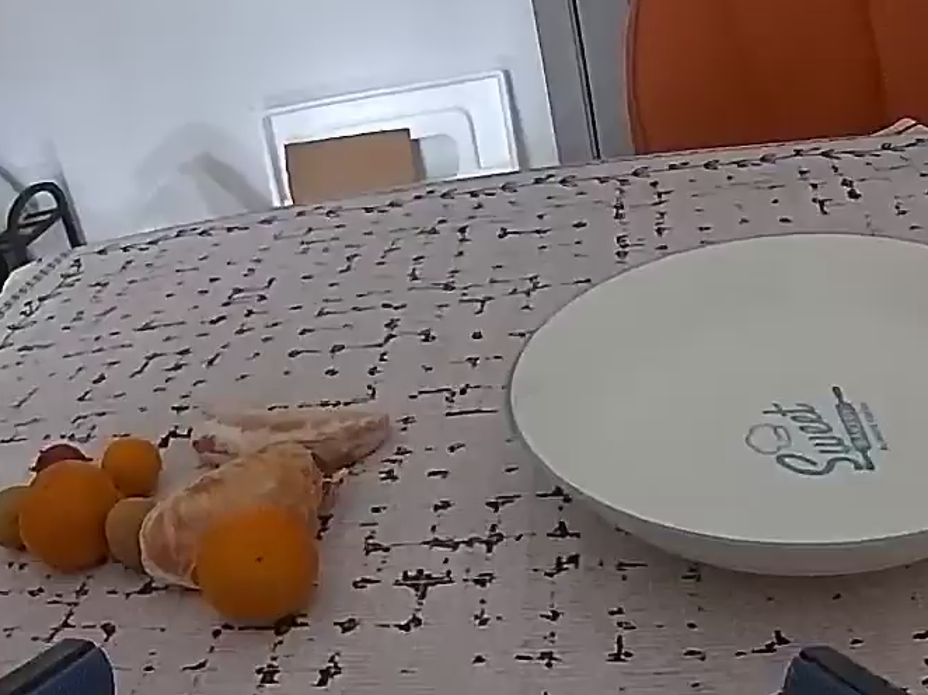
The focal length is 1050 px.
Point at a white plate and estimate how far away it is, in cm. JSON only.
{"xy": [789, 402], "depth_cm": 37.3}
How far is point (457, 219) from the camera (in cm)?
61.5
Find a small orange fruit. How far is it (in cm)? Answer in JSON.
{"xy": [260, 554], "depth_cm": 32.1}
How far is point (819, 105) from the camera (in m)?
0.832
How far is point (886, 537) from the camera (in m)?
0.249
